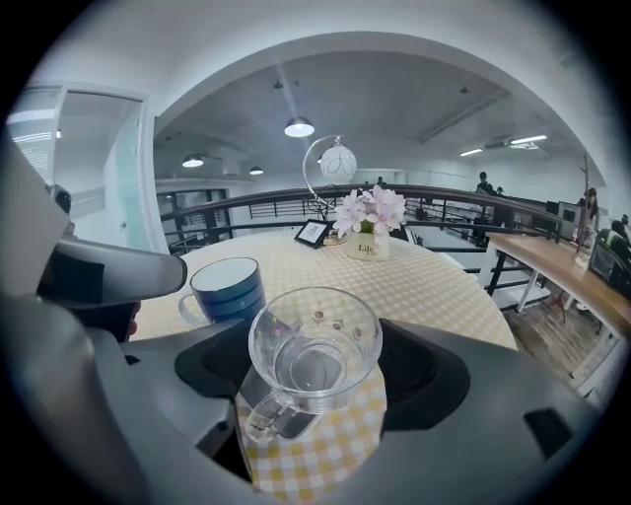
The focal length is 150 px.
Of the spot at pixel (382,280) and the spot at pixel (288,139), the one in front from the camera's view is the spot at pixel (382,280).
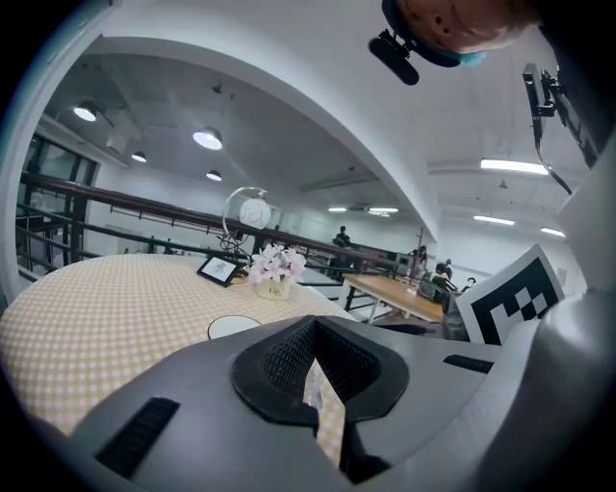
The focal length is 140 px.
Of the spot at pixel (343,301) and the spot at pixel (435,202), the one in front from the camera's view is the spot at pixel (343,301).
